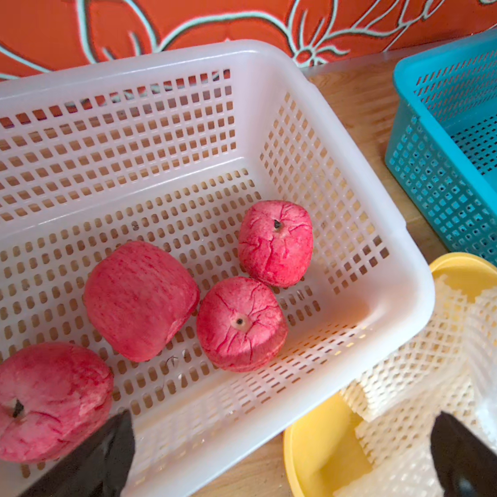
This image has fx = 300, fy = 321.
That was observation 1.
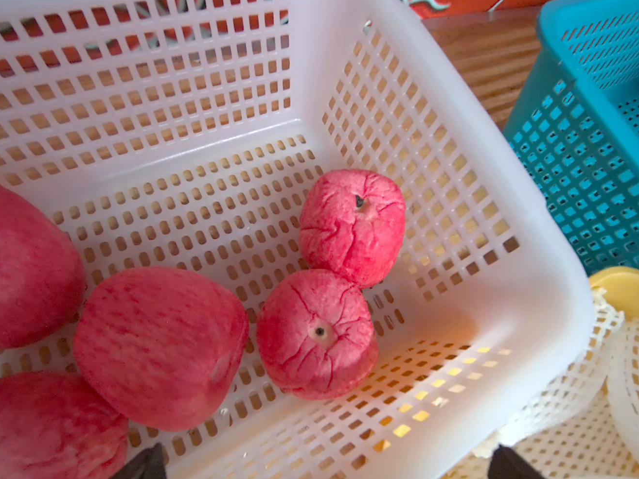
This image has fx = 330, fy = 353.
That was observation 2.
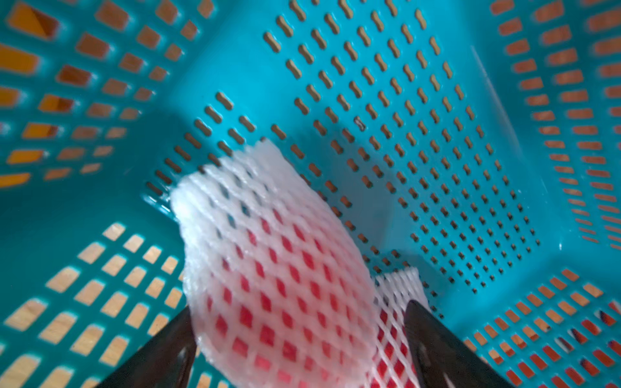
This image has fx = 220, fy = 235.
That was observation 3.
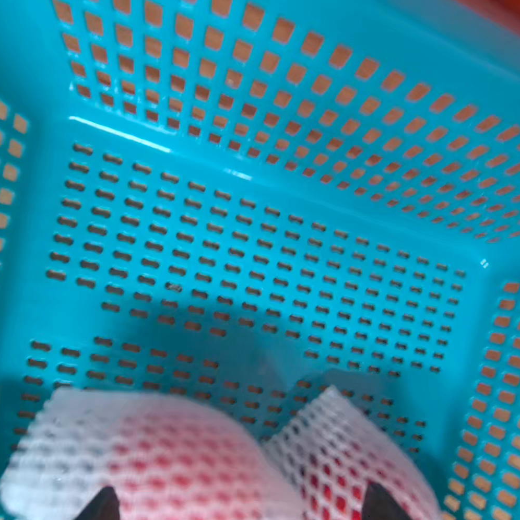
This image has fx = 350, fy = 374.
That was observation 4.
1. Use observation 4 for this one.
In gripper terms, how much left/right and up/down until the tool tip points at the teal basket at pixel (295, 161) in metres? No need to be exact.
right 0.03, then up 0.07
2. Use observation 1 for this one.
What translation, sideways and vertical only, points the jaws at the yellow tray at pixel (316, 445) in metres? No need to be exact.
right 0.03, then down 0.15
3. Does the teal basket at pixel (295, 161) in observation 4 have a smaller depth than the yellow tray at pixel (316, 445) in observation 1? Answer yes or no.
Yes.
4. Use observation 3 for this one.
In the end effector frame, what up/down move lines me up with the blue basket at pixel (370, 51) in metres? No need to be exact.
up 0.10
